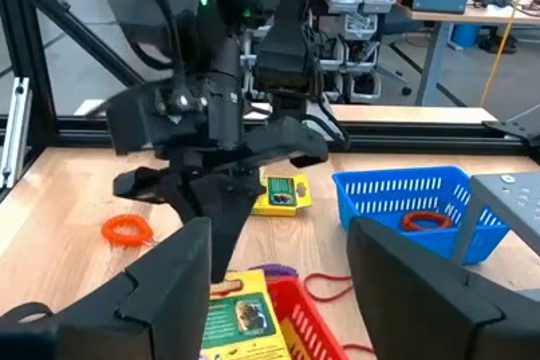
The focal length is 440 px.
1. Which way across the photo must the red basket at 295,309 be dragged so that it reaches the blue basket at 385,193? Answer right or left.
Right.
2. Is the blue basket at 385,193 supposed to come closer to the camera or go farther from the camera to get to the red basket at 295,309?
Closer.
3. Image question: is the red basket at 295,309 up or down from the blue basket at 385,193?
Down.
